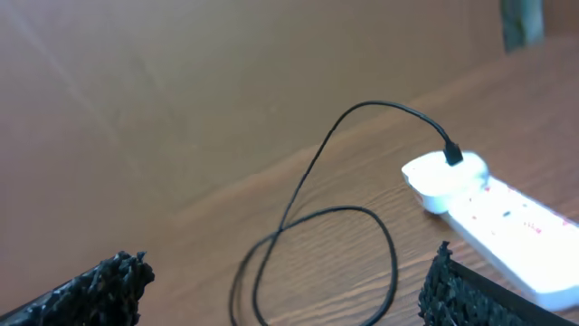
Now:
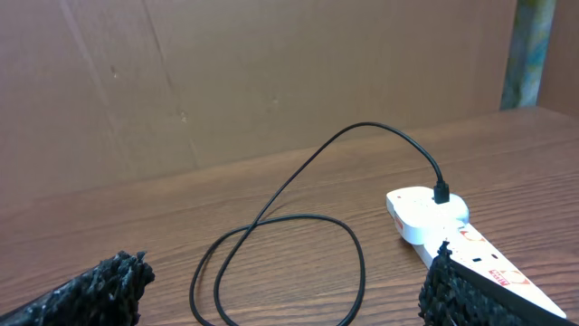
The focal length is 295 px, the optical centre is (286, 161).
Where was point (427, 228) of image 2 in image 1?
[448, 194]
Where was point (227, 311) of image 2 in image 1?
[269, 321]
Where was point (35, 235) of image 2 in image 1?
hidden
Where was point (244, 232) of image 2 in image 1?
[271, 240]
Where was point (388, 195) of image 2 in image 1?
[403, 169]
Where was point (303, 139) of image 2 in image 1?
[310, 135]
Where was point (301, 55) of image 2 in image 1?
[286, 54]
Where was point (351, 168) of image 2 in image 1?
[363, 152]
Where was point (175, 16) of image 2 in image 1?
[158, 52]
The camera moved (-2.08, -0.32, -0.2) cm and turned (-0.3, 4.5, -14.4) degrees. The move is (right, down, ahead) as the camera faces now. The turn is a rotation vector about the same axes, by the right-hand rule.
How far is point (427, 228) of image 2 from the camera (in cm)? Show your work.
Match in image 1: (448, 194)
Lens distortion: small
With the camera's turn undone = (448, 194) rotated by (0.3, -4.5, 14.4) degrees = (407, 226)
Disparity in x = 407 − 427 = -20 px
Pixels from centre = 407 − 286 = 121 px
Depth = (focal length × move right − pixels from centre × move ahead) / disparity = (295 × (-2.08) − 121 × (-0.2)) / (-20) = (-613.6 − (-24.2)) / (-20) = -589.4 / (-20) = 29.5 cm
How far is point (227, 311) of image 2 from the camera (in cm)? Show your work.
Match in image 1: (269, 321)
Lens distortion: small
With the camera's turn undone = (269, 321) rotated by (0.3, -4.5, 14.4) degrees = (206, 309)
Disparity in x = 206 − 227 = -21 px
Pixels from centre = 206 − 286 = -80 px
Depth = (focal length × move right − pixels from centre × move ahead) / disparity = (295 × (-2.08) − (-80) × (-0.2)) / (-21) = (-613.6 − 16) / (-21) = -629.6 / (-21) = 30.0 cm
